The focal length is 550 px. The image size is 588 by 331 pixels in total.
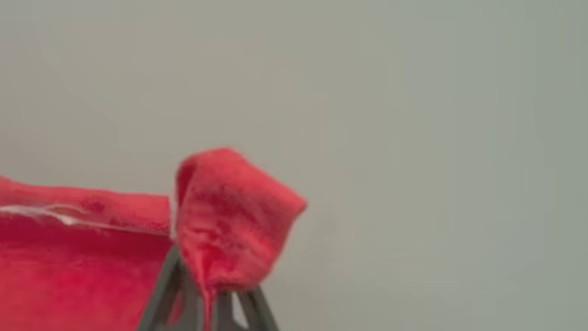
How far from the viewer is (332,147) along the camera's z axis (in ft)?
0.899

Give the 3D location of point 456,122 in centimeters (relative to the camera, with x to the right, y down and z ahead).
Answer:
(6.9, -1.8, 25.6)

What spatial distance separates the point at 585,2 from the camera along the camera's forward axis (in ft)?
0.778

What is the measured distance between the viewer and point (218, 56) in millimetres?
255

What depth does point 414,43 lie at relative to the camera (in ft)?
0.788

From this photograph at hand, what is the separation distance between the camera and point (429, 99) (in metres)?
0.252

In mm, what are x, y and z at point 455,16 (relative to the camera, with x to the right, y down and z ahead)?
(63, -59, 238)

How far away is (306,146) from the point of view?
0.893ft

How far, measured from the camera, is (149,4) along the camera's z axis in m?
0.247

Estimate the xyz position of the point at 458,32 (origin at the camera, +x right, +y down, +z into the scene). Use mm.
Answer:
(64, -53, 240)

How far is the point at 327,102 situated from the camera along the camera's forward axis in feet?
0.848

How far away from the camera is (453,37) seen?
9.44 inches
